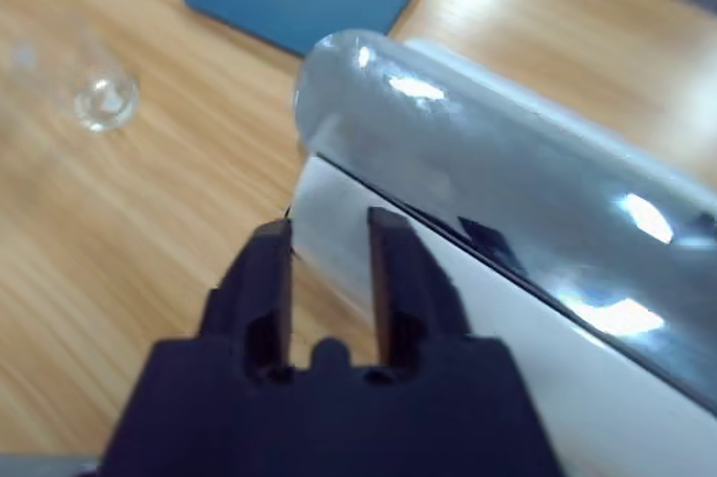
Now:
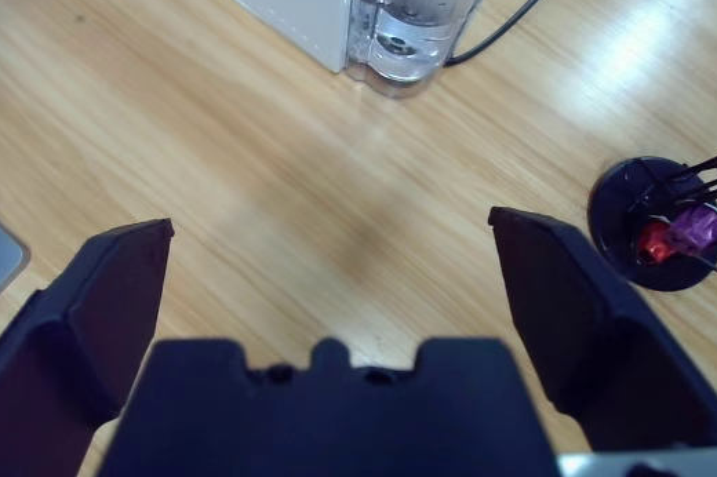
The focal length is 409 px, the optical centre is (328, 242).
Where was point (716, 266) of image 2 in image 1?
out of view
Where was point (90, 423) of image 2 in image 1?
on the gripper
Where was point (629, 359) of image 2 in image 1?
on the gripper
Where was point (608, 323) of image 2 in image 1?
on the gripper
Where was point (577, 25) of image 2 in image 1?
out of view
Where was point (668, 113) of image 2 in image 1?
out of view
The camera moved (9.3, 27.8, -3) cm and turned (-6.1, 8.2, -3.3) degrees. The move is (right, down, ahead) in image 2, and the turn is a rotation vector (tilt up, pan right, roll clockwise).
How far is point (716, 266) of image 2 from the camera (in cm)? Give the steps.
In image 1: out of view, so can't triangulate
Depth ≈ 31.8 cm
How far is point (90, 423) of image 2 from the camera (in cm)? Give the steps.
In image 1: it moves with the camera, so can't triangulate
Depth ≈ 8.3 cm
